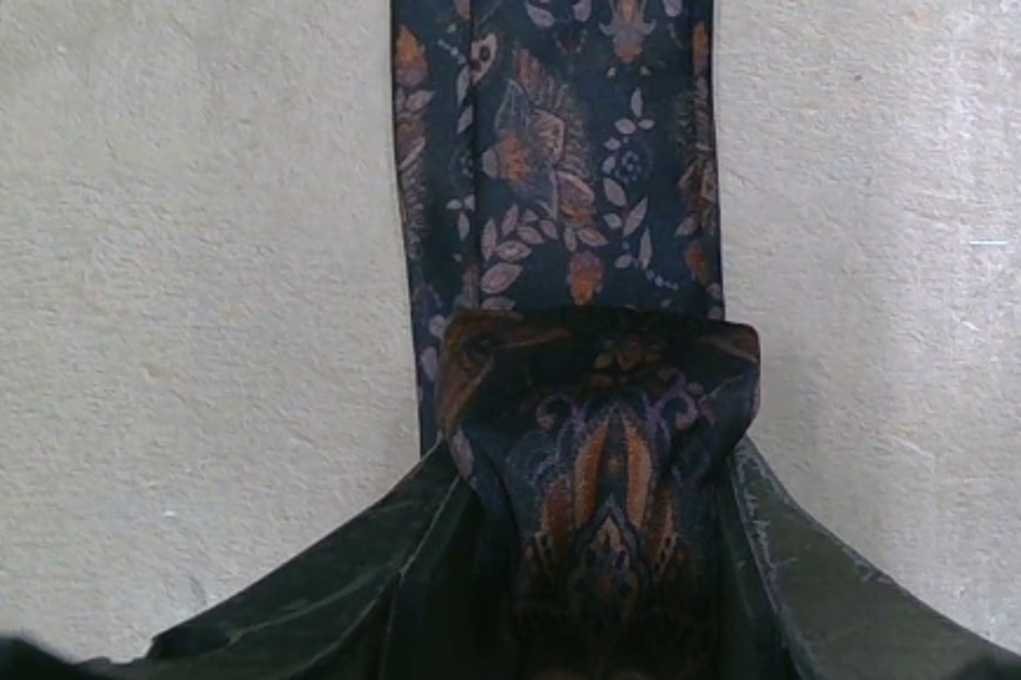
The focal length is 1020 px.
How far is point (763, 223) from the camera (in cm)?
16.1
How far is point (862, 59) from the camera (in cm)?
16.2
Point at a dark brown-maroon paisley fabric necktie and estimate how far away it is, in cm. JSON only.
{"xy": [587, 369], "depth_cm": 12.5}
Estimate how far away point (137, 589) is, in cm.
15.6
